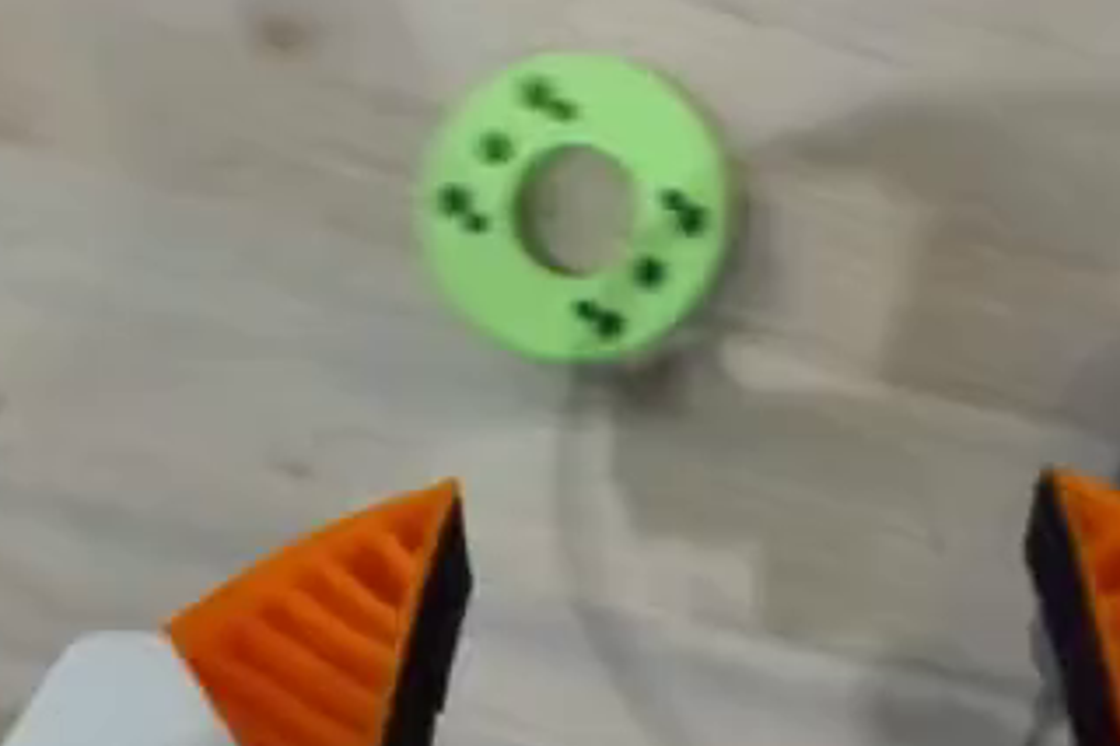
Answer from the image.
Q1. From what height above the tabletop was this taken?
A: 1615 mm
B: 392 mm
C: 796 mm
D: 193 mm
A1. B: 392 mm

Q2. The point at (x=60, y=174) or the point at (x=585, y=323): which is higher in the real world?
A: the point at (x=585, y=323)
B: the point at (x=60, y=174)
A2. A: the point at (x=585, y=323)

